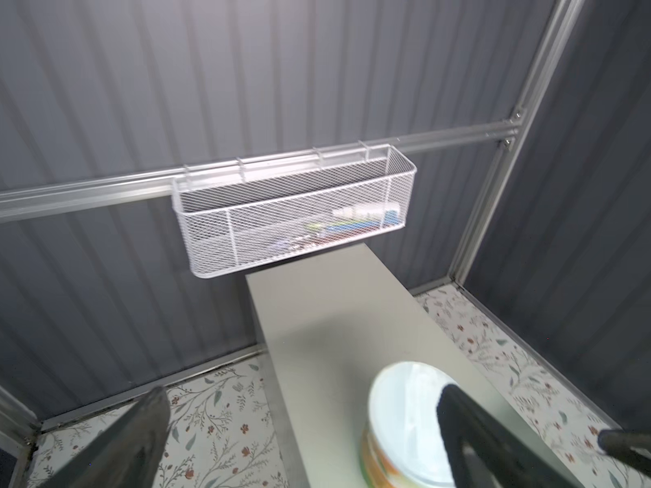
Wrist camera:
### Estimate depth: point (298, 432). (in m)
Approximately 0.255m

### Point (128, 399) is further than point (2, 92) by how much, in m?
Approximately 0.299m

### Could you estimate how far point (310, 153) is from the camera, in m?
Approximately 0.493m

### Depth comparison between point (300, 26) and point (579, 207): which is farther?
Point (579, 207)

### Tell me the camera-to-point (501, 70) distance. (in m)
Approximately 0.612m

